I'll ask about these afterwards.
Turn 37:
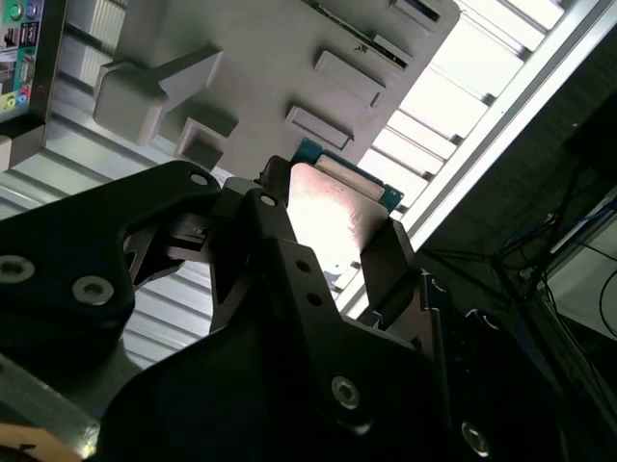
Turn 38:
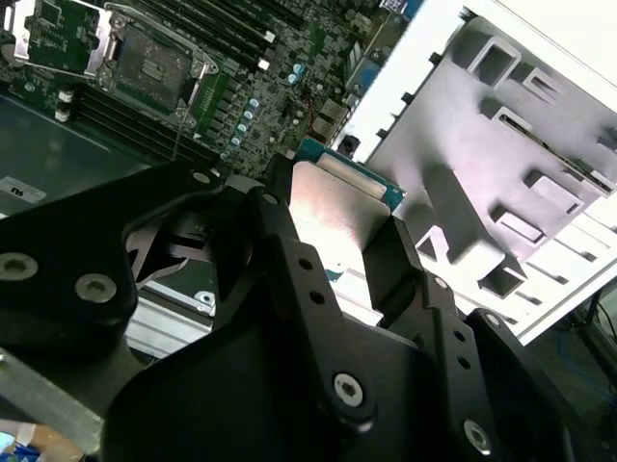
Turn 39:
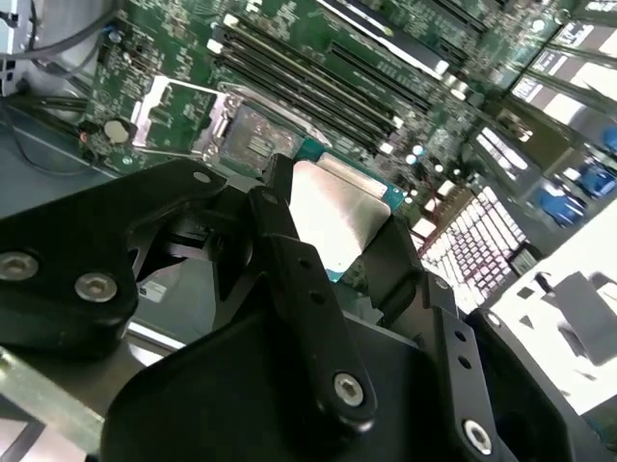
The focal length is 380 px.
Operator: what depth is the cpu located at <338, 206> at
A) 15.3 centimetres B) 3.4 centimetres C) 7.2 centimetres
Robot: A) 15.3 centimetres
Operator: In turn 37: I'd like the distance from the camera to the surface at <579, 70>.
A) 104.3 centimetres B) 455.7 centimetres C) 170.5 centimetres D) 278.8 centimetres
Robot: A) 104.3 centimetres
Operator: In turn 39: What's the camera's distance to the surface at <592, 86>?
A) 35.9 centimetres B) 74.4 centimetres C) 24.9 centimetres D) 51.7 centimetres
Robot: C) 24.9 centimetres
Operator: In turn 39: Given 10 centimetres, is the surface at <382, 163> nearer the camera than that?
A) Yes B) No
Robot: B) No
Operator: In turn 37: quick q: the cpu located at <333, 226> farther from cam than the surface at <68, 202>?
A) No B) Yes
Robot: B) Yes
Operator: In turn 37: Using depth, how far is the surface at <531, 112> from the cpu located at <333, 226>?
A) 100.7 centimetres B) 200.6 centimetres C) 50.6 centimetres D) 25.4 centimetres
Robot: D) 25.4 centimetres
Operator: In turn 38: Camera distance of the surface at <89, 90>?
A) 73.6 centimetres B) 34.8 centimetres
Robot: B) 34.8 centimetres
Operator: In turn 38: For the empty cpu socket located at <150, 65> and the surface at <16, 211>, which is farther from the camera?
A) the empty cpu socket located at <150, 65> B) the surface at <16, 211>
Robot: A) the empty cpu socket located at <150, 65>
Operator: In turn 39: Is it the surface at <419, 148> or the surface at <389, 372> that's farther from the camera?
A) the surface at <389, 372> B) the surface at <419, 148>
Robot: B) the surface at <419, 148>
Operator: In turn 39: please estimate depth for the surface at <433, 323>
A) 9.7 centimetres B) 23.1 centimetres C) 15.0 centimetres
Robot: A) 9.7 centimetres
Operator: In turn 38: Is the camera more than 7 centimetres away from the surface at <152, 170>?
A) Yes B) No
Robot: A) Yes
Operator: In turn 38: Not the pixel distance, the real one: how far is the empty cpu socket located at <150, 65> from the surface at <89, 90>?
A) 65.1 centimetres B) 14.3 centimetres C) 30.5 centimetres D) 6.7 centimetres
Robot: D) 6.7 centimetres
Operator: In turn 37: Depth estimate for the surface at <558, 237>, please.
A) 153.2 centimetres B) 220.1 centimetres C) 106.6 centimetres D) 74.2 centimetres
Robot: C) 106.6 centimetres
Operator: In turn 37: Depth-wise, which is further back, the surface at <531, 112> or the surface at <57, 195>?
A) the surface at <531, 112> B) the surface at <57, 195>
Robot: B) the surface at <57, 195>
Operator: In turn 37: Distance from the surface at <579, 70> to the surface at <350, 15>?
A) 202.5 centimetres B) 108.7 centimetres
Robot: B) 108.7 centimetres
